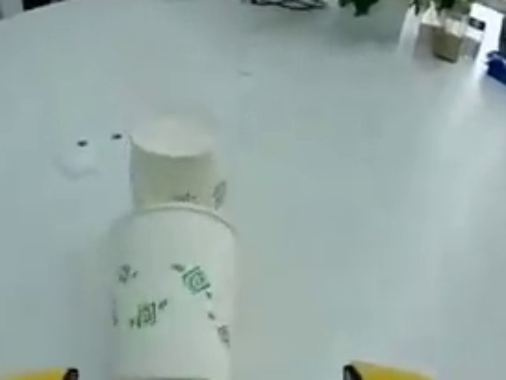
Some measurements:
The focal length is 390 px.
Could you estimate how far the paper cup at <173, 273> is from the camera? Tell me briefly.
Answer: The depth of the paper cup at <173, 273> is 17.1 cm.
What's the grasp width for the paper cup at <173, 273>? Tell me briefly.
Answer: The width of the paper cup at <173, 273> is 5.7 cm.
